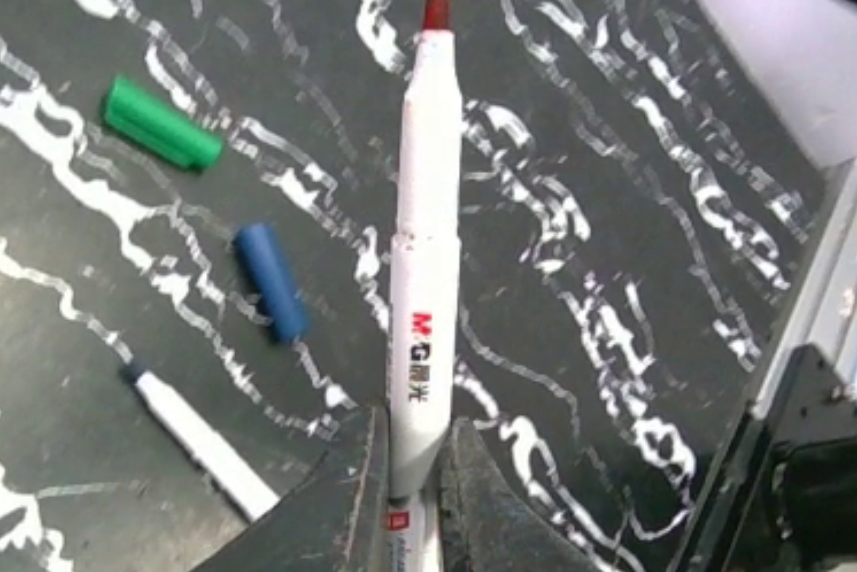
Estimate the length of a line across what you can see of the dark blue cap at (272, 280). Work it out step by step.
Actual size ≈ 4.2 cm
Opposite edges: (248, 225), (298, 336)
Size in the image = √((298 - 248)² + (336 - 225)²) = 122 px
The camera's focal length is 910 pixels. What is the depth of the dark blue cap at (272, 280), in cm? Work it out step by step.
Distance from the camera = focal length × actual size / size in the image = 910 × 4.2 / 122 = 31.3 cm
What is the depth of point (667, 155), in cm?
49.7
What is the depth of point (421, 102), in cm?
12.2
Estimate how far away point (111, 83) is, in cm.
30.7
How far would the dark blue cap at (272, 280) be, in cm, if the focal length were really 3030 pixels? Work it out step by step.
Distance from the camera = focal length × actual size / size in the image = 3030 × 4.2 / 122 = 104.3 cm
